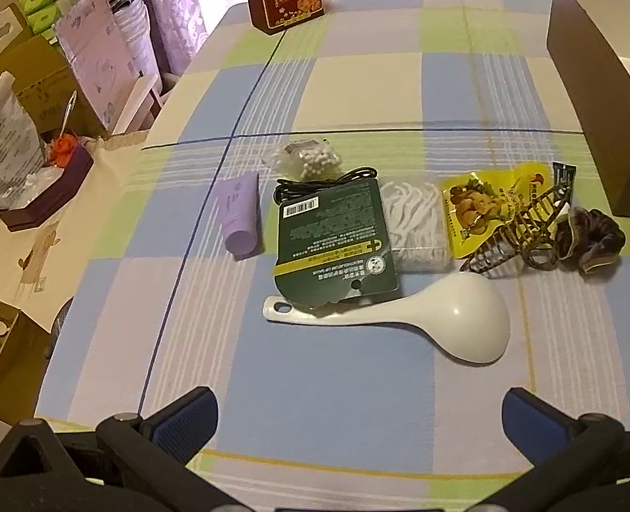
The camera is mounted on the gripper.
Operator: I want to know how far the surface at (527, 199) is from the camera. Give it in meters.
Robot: approximately 0.351 meters
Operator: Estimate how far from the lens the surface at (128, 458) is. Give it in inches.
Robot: approximately 3.0 inches
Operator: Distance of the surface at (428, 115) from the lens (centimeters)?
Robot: approximately 46.1 centimeters
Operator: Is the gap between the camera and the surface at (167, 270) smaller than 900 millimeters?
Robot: yes
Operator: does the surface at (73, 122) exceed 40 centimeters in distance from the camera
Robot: yes
